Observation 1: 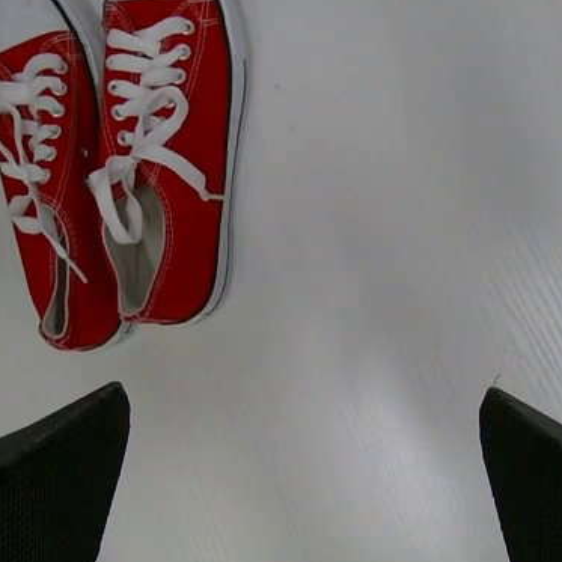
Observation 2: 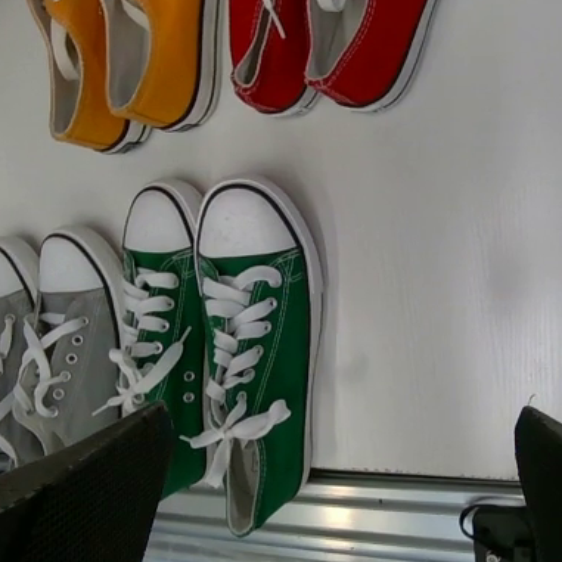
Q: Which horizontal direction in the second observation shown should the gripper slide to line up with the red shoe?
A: right
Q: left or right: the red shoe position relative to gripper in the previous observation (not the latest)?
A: left
